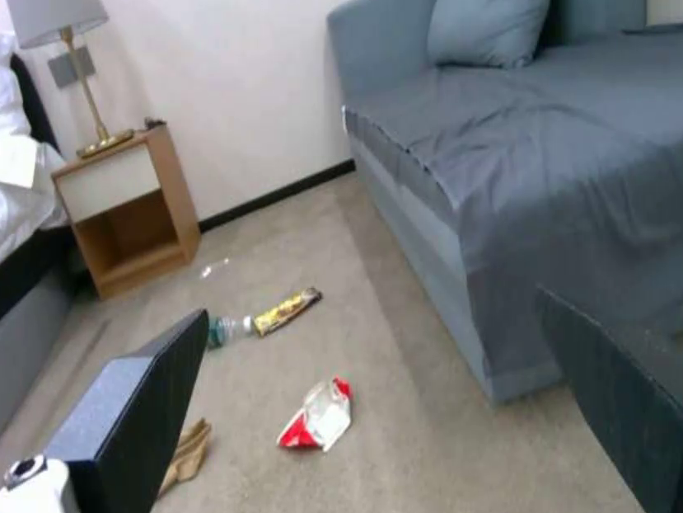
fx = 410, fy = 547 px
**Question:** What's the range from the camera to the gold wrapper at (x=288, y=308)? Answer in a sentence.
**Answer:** The gold wrapper at (x=288, y=308) lies at roughly 1182 millimeters from the camera.

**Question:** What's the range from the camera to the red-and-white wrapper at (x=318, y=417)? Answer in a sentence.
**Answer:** The red-and-white wrapper at (x=318, y=417) lies at roughly 781 millimeters from the camera.

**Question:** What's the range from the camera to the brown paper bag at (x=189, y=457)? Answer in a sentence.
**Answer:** The brown paper bag at (x=189, y=457) lies at roughly 815 millimeters from the camera.

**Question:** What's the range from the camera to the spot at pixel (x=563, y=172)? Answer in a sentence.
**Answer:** The spot at pixel (x=563, y=172) lies at roughly 574 millimeters from the camera.

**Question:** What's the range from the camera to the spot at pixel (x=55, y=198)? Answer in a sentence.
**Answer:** The spot at pixel (x=55, y=198) lies at roughly 1535 millimeters from the camera.

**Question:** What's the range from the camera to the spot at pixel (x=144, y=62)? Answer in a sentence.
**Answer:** The spot at pixel (x=144, y=62) lies at roughly 1827 millimeters from the camera.

